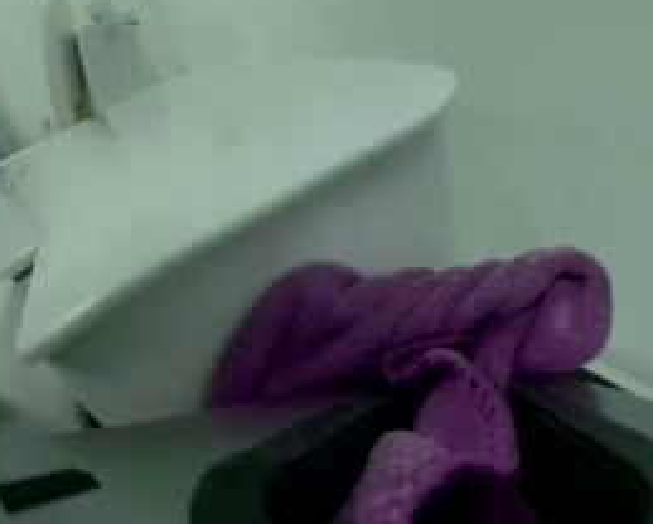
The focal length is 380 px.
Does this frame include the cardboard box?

Nope.

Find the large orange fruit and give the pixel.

No large orange fruit in this image.

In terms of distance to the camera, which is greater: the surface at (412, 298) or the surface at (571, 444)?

surface at (412, 298)

